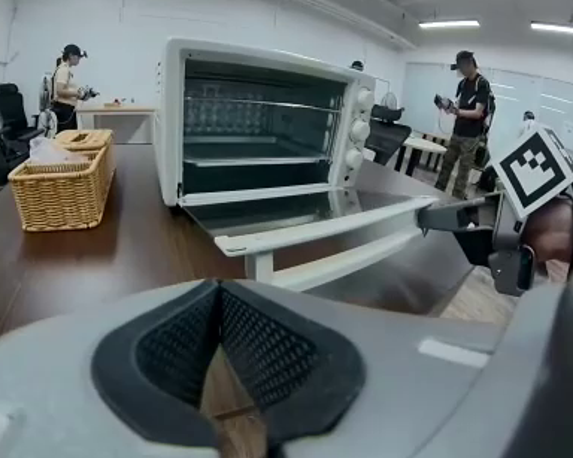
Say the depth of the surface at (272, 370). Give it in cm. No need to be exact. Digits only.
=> 9
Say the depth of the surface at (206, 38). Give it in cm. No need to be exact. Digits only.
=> 247
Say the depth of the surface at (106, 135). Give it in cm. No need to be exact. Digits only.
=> 35
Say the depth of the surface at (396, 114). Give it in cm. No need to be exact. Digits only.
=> 183
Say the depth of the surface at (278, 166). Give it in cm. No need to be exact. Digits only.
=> 43
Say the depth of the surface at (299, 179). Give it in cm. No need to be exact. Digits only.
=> 47
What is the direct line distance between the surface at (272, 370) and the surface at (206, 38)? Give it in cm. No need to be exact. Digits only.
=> 392
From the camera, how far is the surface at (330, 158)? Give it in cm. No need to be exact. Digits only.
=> 47
